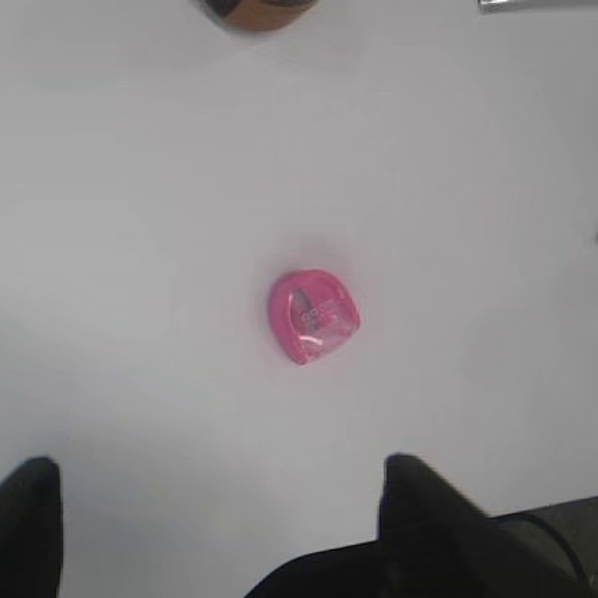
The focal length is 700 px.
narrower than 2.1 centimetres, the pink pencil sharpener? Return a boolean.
false
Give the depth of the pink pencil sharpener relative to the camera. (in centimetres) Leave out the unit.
31.8
